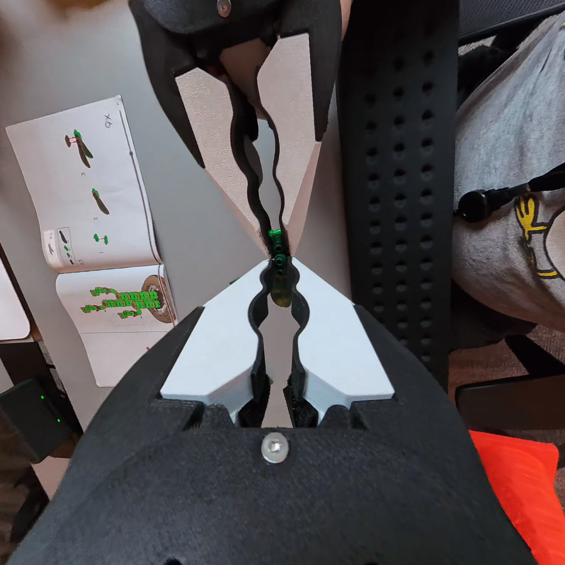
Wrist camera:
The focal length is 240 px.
The camera is separated from point (421, 496) by 4.3 cm.
The camera is separated from point (125, 345) by 36.4 cm.
The camera is separated from point (504, 155) by 21.6 cm.
The camera is separated from point (316, 52) by 10.3 cm.
The camera is separated from point (488, 329) by 37.6 cm.
The camera is separated from point (170, 466) by 4.7 cm.
The camera's distance to point (101, 237) comes out to 31.5 cm.
A straight line from point (125, 345) to point (316, 52) would be 41.4 cm long.
